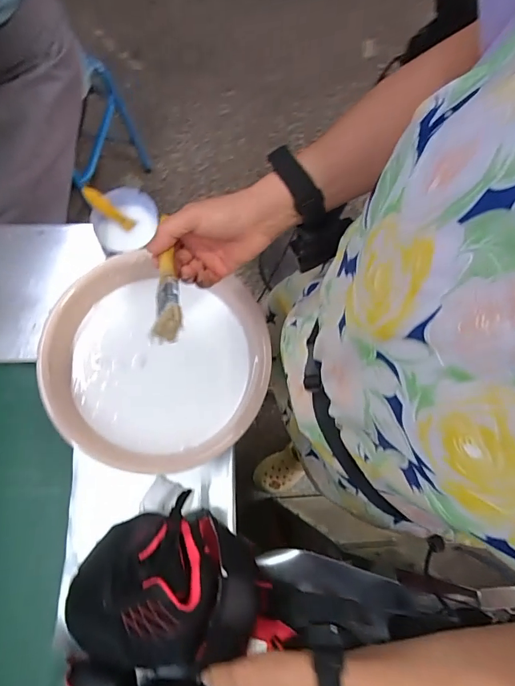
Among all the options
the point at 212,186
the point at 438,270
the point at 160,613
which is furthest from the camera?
the point at 212,186

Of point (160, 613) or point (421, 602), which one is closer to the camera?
point (160, 613)

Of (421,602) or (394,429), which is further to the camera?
(421,602)

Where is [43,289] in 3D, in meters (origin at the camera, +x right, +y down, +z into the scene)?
(-0.363, -0.090, 0.677)

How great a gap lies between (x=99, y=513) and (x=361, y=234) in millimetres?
562

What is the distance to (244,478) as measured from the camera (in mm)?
1352

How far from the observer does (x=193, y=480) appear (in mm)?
648

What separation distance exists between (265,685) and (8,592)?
1.580ft

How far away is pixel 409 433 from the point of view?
0.878ft

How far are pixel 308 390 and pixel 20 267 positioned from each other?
1.791 ft

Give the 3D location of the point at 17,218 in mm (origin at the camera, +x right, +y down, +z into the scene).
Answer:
(-531, -273, 882)

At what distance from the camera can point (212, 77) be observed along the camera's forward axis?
176.6 centimetres

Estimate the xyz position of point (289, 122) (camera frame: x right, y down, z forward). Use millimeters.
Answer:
(117, -881, 1743)

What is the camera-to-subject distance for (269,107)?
5.695 feet

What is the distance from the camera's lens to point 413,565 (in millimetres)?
628

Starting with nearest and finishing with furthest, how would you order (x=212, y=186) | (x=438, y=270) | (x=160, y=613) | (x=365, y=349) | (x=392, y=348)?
1. (x=438, y=270)
2. (x=392, y=348)
3. (x=365, y=349)
4. (x=160, y=613)
5. (x=212, y=186)

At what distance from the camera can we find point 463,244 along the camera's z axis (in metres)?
0.235

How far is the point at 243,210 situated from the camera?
0.420 m

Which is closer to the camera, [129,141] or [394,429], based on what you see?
[394,429]

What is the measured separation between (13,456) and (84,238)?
1.310ft

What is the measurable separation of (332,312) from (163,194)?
1.393m

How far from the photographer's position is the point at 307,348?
45.9cm

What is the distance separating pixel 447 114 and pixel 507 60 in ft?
0.111
